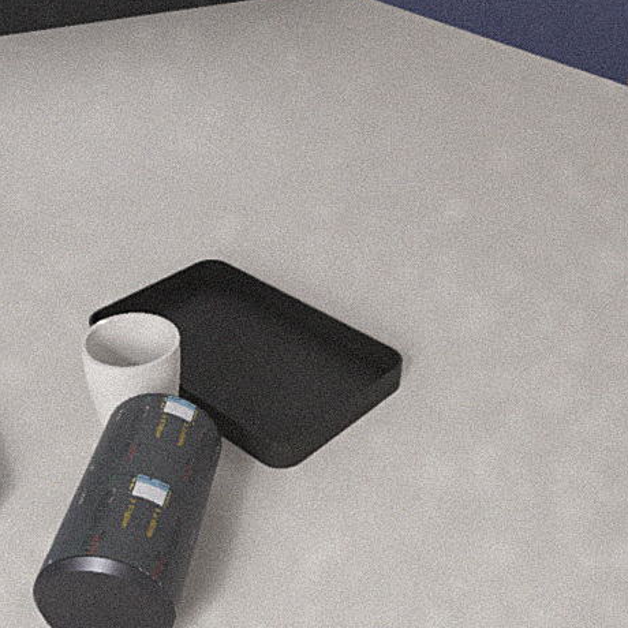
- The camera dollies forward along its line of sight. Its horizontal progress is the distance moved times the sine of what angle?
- 56 degrees
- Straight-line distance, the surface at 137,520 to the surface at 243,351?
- 0.229 metres
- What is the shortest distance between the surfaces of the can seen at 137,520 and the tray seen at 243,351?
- 0.029 metres
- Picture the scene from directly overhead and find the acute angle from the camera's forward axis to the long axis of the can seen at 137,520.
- 4 degrees
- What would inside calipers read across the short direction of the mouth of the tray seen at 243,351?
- 0.124 metres
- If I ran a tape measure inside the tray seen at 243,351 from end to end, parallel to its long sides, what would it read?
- 0.195 metres
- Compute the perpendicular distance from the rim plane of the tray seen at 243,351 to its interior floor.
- 0.018 metres
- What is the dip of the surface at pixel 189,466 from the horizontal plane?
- 49 degrees
